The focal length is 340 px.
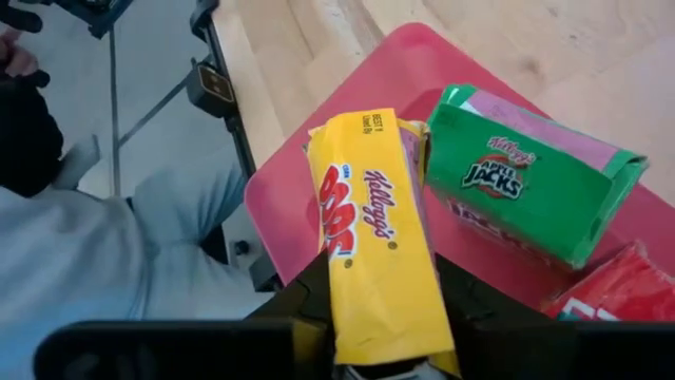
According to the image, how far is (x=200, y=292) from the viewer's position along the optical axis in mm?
760

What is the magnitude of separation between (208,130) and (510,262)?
1888 mm

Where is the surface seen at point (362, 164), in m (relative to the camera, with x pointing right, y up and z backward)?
(0.005, 0.006, -0.078)

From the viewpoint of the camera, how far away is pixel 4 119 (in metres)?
0.60

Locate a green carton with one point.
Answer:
[533, 181]

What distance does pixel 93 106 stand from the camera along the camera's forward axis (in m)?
2.79

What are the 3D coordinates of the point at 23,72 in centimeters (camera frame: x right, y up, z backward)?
(-56.5, 21.5, -60.4)

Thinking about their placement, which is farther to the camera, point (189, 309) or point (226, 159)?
point (226, 159)

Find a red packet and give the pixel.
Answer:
(622, 290)

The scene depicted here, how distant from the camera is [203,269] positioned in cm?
80.4

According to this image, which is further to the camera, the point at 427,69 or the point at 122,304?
the point at 122,304

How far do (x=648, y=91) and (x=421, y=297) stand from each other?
25.1cm

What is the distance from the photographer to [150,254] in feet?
2.44

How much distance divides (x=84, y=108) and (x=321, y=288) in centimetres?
360.1

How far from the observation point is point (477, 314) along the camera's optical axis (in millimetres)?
59

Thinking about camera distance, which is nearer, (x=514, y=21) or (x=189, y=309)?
(x=514, y=21)

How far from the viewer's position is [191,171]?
86.1 cm

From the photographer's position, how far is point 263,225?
0.27 m

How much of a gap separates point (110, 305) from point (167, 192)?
0.28 metres
